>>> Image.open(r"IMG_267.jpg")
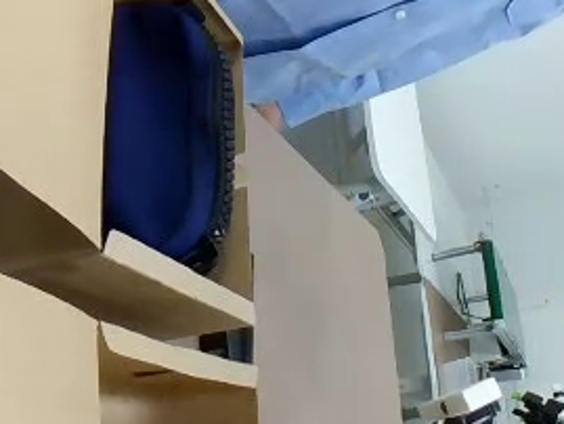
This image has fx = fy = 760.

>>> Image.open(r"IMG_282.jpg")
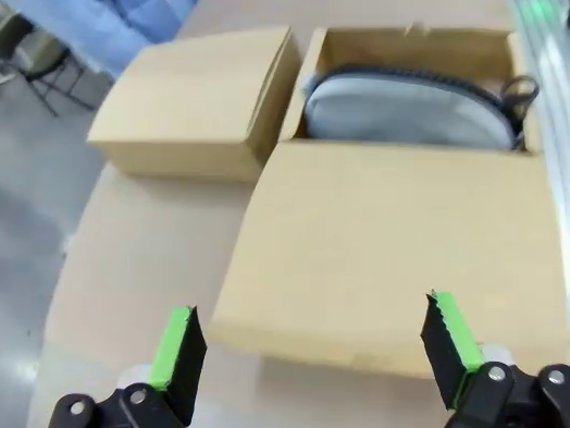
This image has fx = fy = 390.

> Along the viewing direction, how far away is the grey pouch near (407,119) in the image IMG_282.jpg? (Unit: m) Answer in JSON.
{"estimate_m": 0.339}
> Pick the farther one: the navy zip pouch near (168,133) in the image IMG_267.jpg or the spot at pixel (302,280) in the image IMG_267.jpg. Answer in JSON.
{"estimate": "spot at pixel (302,280) in the image IMG_267.jpg"}
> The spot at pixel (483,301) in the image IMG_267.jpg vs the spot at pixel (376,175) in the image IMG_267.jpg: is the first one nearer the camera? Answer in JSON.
{"estimate": false}
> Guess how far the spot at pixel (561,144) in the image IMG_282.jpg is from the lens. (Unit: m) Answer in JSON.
{"estimate_m": 0.513}
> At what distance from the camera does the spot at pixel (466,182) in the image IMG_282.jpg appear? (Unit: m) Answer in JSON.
{"estimate_m": 0.281}
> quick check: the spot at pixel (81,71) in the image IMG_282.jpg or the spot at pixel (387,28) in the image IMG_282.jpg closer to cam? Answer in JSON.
{"estimate": "spot at pixel (387,28) in the image IMG_282.jpg"}
